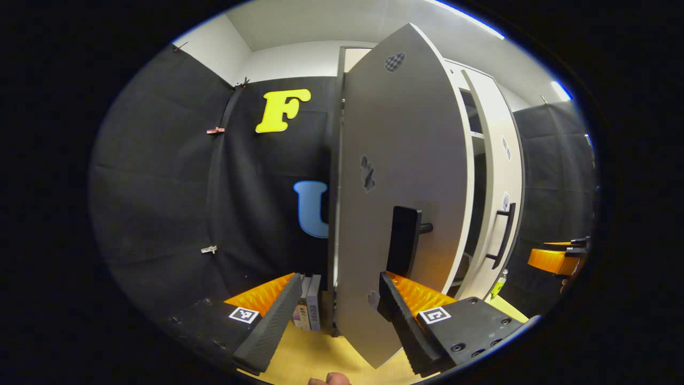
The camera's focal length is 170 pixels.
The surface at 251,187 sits 857 millimetres from the camera.
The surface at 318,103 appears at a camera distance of 883 millimetres.
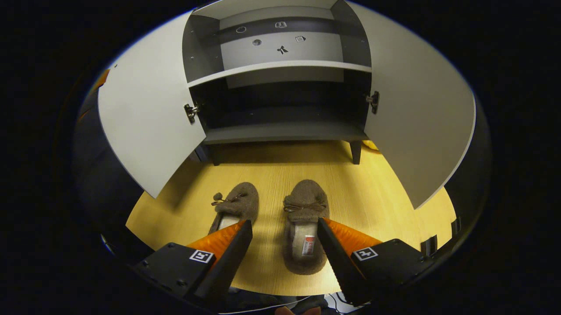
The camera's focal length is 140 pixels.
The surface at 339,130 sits 350 millimetres from the camera.
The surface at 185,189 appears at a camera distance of 393 millimetres.
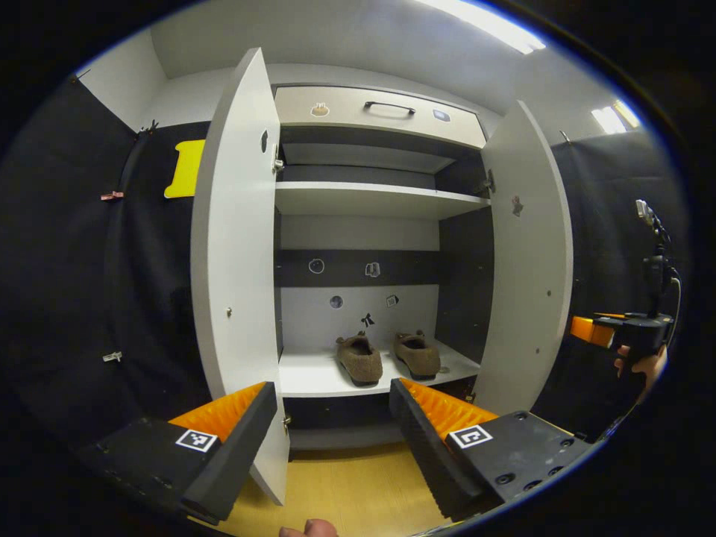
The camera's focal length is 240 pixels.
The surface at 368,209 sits 620 millimetres from the camera.
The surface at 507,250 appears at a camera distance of 446 millimetres.
